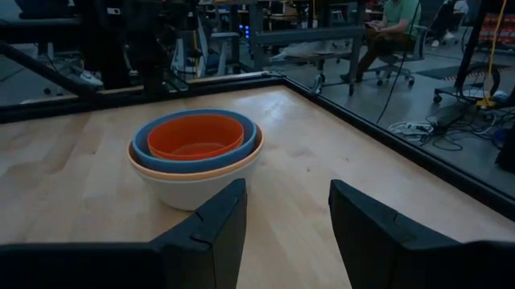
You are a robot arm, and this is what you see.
Estimate the straight-line distance from the gripper tips to the orange bowl at (197, 136).
(A) 582 millimeters (B) 290 millimeters
B
The gripper needs to line up with the blue bowl at (165, 165); what side-to-side move does that take?
(A) left by 109 millimeters (B) right by 109 millimeters
A
Tell me how much farther the gripper must advance to line up with the blue bowl at (165, 165).
(A) 69 millimeters (B) 32 millimeters (C) 150 millimeters
C
